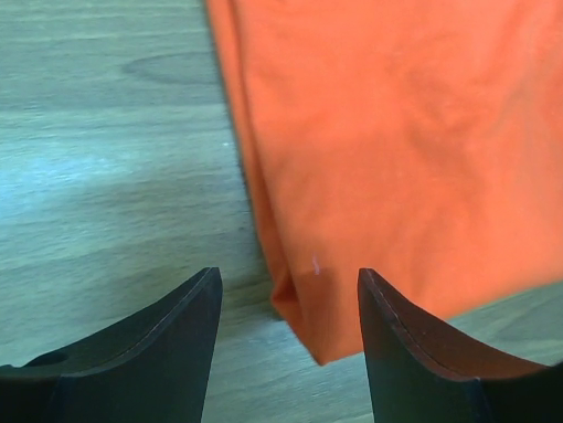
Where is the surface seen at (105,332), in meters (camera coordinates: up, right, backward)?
(-0.025, -0.036, -0.091)

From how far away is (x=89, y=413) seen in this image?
0.06m

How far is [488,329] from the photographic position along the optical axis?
0.22 meters

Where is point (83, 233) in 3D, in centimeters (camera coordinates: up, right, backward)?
(-0.8, -7.5, -16.7)

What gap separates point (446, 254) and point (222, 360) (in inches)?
4.23

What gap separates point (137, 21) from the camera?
17.0 cm

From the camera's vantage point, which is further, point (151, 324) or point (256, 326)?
point (256, 326)

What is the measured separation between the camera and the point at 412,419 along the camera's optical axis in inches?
2.83

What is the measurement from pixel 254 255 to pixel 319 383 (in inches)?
2.66

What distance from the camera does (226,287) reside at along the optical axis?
182 mm

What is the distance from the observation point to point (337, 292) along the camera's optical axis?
0.17 meters

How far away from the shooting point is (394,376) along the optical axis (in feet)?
0.28

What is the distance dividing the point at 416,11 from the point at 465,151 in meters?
0.07

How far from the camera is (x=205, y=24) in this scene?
0.578ft

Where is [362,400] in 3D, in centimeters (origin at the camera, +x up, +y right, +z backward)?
(-9.0, 3.9, -20.1)

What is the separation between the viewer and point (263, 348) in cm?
18.7

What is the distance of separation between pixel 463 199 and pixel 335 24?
9.4 cm

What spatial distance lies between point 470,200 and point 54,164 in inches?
6.79

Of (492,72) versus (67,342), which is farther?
(492,72)

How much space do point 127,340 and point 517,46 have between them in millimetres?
213

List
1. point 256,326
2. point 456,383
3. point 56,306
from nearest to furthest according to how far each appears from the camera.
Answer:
point 456,383, point 56,306, point 256,326

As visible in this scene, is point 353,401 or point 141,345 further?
point 353,401

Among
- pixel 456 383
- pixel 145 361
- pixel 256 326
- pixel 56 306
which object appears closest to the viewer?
pixel 456 383
